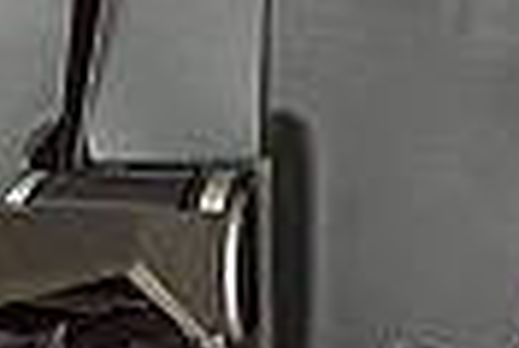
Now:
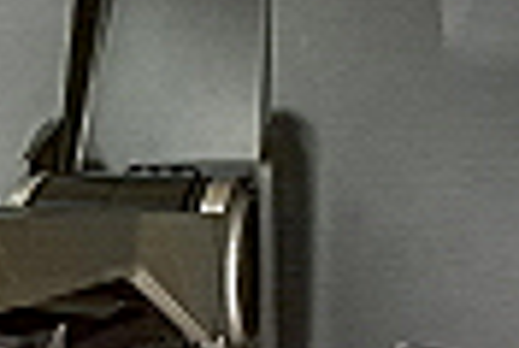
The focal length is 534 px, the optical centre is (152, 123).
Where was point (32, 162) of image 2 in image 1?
[31, 160]
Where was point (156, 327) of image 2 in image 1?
[155, 323]
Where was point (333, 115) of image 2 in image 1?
[332, 113]
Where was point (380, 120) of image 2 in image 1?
[379, 119]
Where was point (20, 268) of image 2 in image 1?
[18, 270]
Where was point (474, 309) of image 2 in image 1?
[473, 308]
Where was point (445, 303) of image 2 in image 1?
[444, 302]
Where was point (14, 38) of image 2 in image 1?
[14, 37]
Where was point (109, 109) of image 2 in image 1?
[108, 107]
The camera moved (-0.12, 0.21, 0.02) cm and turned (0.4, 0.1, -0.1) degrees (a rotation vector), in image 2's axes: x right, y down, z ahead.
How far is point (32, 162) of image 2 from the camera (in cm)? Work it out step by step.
Same point in image 1: (31, 160)
Lens distortion: small
With the camera's turn undone = (31, 160) rotated by (-0.4, -0.1, 0.1) degrees = (30, 164)
Shift in x = 30 − 32 = -2 px, too small to triangulate
Depth ≈ 48.5 cm
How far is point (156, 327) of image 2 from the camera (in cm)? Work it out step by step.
Same point in image 1: (155, 323)
Lens distortion: small
With the camera's turn undone = (155, 323) rotated by (-0.4, -0.1, 0.1) degrees = (154, 327)
Shift in x = 154 − 156 = -2 px, too small to triangulate
Depth ≈ 29.5 cm
